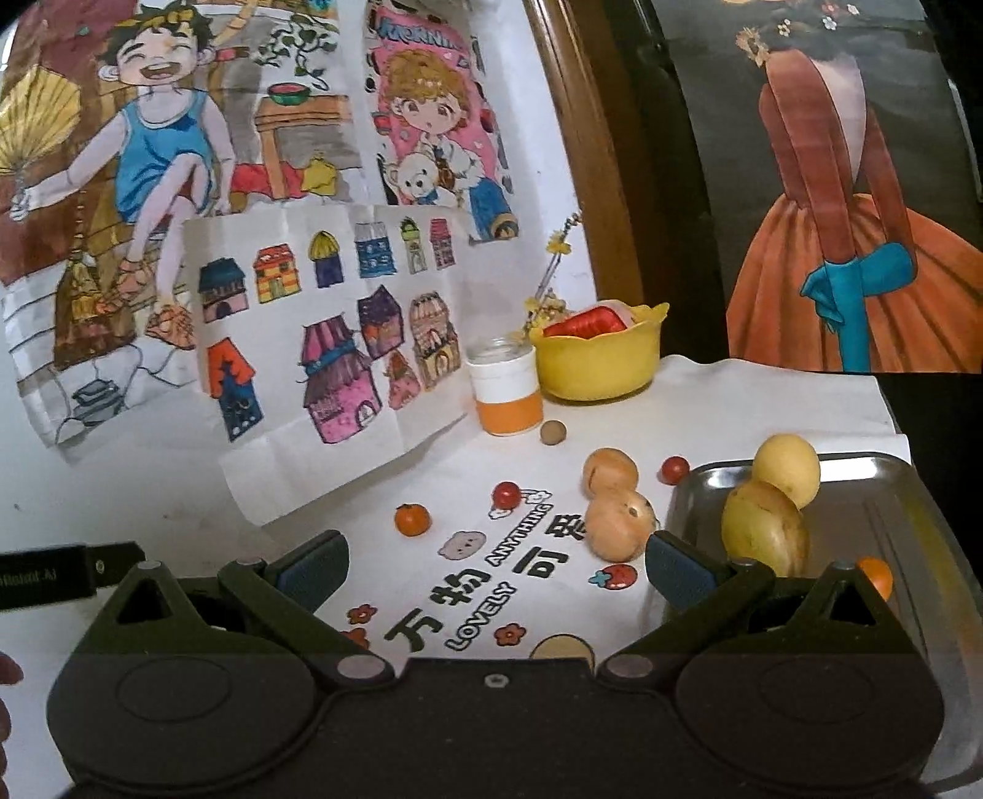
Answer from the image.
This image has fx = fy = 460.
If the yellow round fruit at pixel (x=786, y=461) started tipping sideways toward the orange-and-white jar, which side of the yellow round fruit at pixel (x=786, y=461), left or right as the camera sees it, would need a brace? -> Left.
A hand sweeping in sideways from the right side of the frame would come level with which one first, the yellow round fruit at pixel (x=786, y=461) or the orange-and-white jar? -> The yellow round fruit.
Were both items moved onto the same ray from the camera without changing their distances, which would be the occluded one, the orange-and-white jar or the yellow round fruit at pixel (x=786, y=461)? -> The orange-and-white jar.
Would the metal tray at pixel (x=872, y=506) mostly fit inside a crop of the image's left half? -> No.
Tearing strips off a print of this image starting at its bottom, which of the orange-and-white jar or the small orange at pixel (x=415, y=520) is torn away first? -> The small orange.
